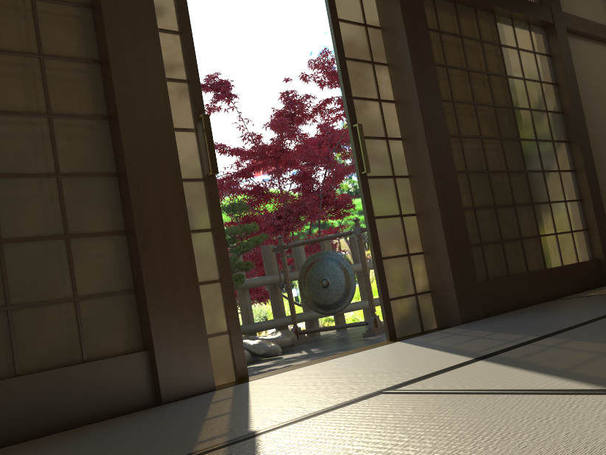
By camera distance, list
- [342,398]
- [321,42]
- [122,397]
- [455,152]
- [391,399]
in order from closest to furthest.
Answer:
[391,399] → [342,398] → [122,397] → [455,152] → [321,42]

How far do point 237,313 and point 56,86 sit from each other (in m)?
1.30

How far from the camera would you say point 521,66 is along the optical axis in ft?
17.1

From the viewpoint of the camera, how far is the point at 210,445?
5.33ft

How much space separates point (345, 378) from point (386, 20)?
267 cm

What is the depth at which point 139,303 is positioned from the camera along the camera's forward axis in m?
2.69

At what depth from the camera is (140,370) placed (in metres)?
2.61

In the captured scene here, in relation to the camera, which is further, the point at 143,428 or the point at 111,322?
the point at 111,322

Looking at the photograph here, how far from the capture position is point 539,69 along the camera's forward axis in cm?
540

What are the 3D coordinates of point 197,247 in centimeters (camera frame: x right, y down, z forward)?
(-50, 9, 308)

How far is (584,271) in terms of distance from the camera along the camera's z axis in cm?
515

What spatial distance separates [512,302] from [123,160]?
113 inches

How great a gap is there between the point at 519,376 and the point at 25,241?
1.82 metres

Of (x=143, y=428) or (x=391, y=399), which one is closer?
(x=391, y=399)

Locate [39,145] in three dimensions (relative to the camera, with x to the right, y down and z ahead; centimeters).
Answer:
(-105, -32, 257)

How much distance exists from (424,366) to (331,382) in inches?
13.5

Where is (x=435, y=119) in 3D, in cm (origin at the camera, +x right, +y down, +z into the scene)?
(84, -69, 417)

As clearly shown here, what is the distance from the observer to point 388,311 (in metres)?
3.83

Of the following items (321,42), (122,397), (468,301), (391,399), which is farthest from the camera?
(321,42)

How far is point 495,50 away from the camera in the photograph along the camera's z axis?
5.00m

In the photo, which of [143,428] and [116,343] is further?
[116,343]

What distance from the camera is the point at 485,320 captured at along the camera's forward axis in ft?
12.8

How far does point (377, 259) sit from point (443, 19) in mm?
1899
